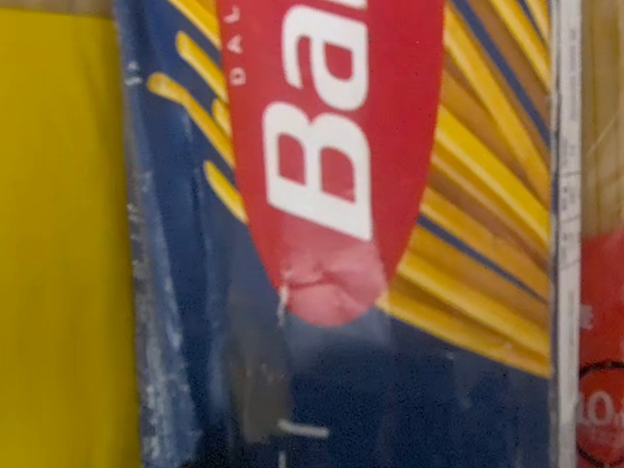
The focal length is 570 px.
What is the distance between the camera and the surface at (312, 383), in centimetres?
Maybe 8.3 centimetres.
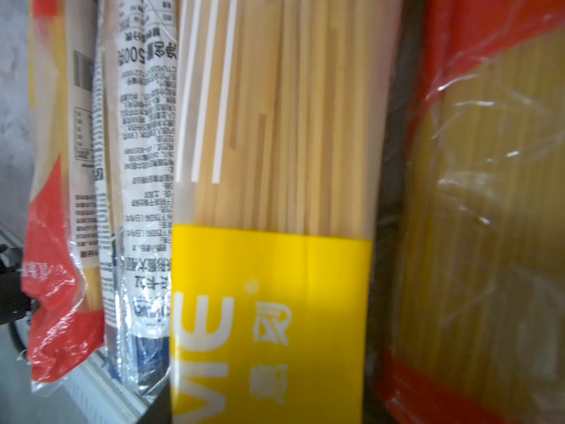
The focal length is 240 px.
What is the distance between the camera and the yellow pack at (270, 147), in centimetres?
Maybe 6.2 centimetres.
